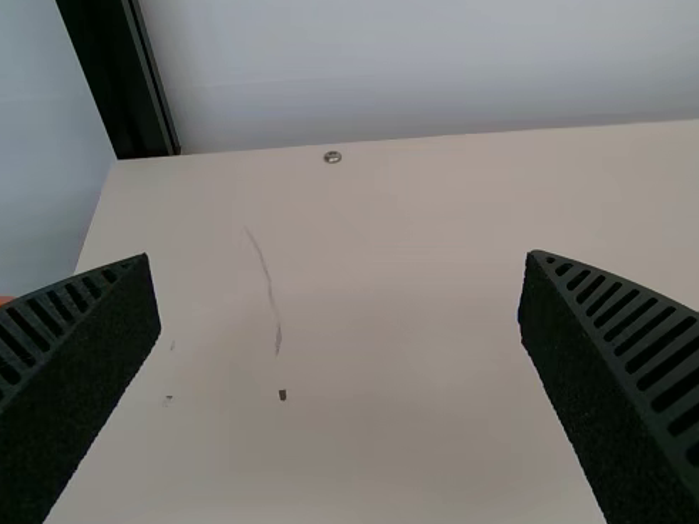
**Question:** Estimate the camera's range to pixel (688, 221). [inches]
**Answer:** approx. 14.7 inches

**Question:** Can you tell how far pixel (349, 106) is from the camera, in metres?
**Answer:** approx. 0.477 metres

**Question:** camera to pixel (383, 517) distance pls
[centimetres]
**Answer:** approx. 24.8 centimetres

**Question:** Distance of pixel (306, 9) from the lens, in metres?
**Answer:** approx. 0.420 metres

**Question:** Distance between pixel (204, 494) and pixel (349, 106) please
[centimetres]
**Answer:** approx. 33.2 centimetres

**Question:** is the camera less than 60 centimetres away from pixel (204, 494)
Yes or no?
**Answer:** yes

